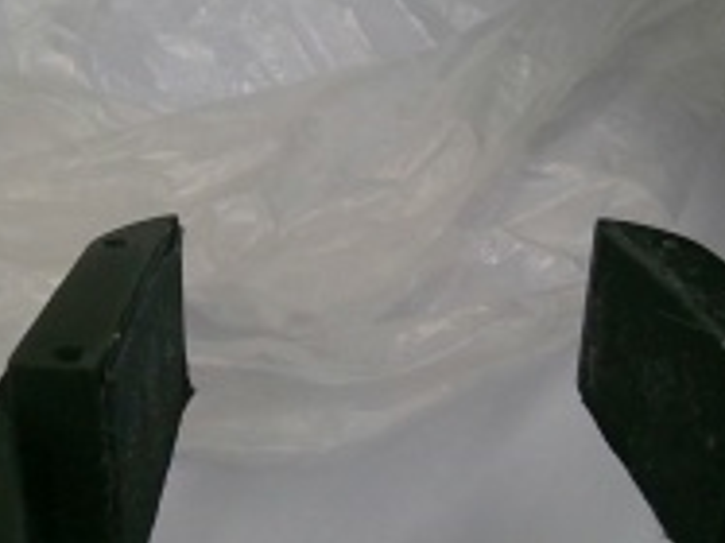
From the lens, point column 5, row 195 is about eighteen centimetres away.
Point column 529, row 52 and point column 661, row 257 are eleven centimetres apart.
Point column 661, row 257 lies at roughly nine centimetres from the camera.
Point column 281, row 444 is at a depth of eighteen centimetres.
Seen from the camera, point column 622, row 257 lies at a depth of ten centimetres.
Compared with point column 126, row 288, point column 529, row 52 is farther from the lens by ten centimetres.
